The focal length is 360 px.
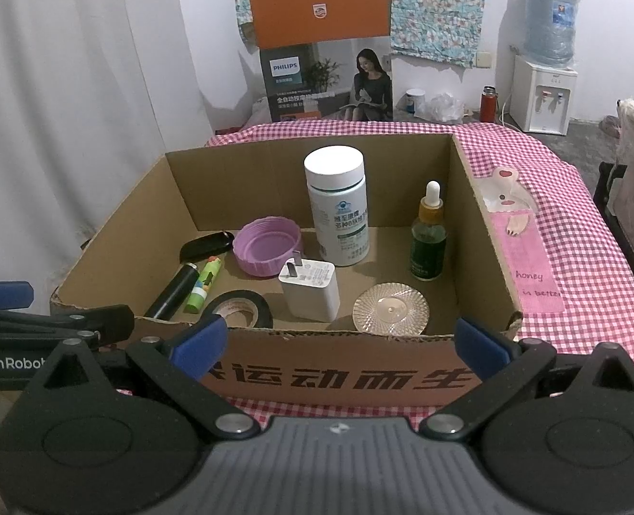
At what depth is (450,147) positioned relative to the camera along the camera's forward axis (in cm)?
32.4

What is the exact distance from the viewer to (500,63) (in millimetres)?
1338

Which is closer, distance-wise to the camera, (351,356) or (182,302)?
(351,356)

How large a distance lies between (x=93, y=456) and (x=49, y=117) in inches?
54.23

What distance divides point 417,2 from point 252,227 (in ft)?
4.841

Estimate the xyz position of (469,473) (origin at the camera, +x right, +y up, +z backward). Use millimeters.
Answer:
(23, -34, -44)

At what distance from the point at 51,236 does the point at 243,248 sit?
1107mm

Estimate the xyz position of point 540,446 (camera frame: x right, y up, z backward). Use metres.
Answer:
(0.037, -0.033, -0.045)

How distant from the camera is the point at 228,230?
0.426 meters

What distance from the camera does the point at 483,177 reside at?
445mm

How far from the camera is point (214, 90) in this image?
4.744 feet

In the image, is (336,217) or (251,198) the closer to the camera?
(336,217)

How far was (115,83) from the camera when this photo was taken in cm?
117.4

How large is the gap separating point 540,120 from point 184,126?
5.275 ft

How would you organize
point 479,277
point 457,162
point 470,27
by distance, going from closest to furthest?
point 479,277 → point 457,162 → point 470,27

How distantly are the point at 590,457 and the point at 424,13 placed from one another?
1714mm

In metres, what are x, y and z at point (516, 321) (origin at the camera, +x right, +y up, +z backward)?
(0.105, -0.035, -0.166)

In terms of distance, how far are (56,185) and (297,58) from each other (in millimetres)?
960

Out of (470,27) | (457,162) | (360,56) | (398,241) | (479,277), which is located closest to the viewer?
(479,277)

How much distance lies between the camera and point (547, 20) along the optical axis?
101.6 cm

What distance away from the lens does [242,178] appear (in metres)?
0.380

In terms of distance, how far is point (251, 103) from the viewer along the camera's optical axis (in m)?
1.674

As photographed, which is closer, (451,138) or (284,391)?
(284,391)
